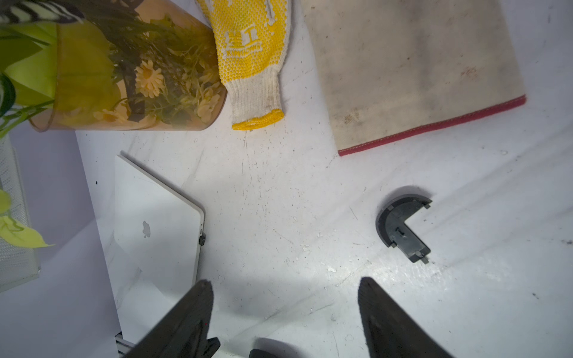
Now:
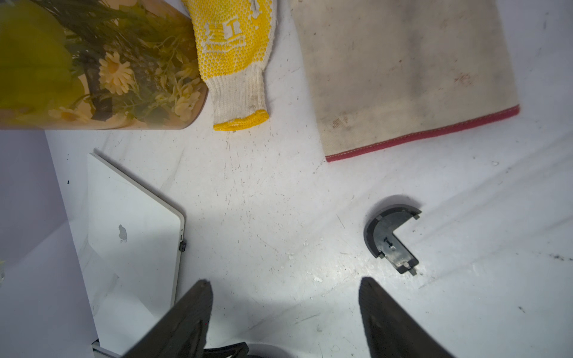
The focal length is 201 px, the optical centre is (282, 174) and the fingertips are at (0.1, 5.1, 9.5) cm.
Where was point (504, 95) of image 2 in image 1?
[510, 86]
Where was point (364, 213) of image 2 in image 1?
[375, 204]
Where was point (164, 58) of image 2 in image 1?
[188, 65]
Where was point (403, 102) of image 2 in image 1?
[411, 97]
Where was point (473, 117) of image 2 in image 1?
[480, 109]
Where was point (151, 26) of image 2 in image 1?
[177, 37]
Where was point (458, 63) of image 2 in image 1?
[464, 58]
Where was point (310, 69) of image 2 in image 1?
[322, 69]
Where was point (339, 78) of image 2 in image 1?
[350, 77]
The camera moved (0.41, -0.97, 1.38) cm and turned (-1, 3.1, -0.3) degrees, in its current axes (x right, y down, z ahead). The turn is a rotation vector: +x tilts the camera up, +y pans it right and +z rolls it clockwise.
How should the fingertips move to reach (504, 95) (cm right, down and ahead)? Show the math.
Same point in image 1: (510, 86)
Lens distortion: small
Without the rotation = (510, 86) rotated by (1, -3.1, 0.3) degrees = (489, 88)
Disparity in x = 489 - 504 = -15 px
Pixels from centre = 489 - 282 = 207 px
Depth = (focal length * move right - pixels from centre * move ahead) / disparity = (201 * 0.41 - 207 * 1.38) / (-15) = (82.41 - 285.66) / (-15) = -203.25 / (-15) = 13.6 cm
Right of the camera: about 15.1 cm
Down from the camera: about -5.0 cm
Offset = (right, down, depth) - fingertips = (15.1, -5.0, 13.6) - (0.1, 5.1, 9.5) = (15.0, -10.1, 4.1) cm
Between the fingers? no
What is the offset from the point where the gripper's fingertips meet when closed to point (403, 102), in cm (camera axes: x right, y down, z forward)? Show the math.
Same point in image 1: (411, 97)
Lens distortion: small
Without the rotation = (411, 97) rotated by (1, -3.1, 0.3) degrees = (397, 96)
Disparity in x = 397 - 403 = -6 px, too small to triangulate
Depth by eye: about 15.6 cm
Right of the camera: about 9.4 cm
Down from the camera: about -5.2 cm
Offset = (right, down, depth) - fingertips = (9.4, -5.2, 15.6) - (0.1, 5.1, 9.5) = (9.3, -10.3, 6.1) cm
Between the fingers? no
